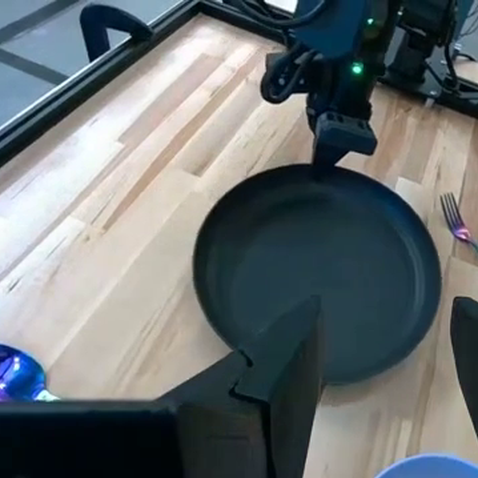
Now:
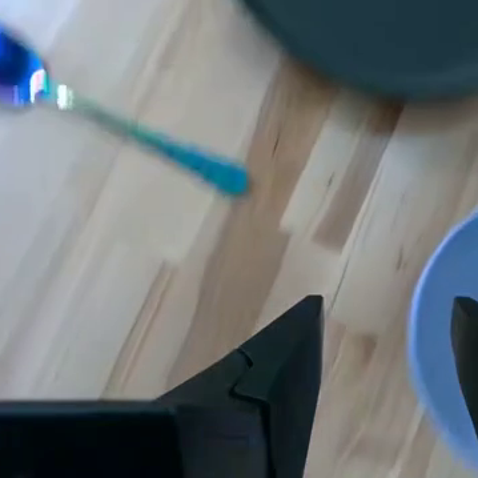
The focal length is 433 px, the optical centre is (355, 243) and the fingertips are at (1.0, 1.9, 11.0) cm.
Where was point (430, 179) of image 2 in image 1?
[347, 442]
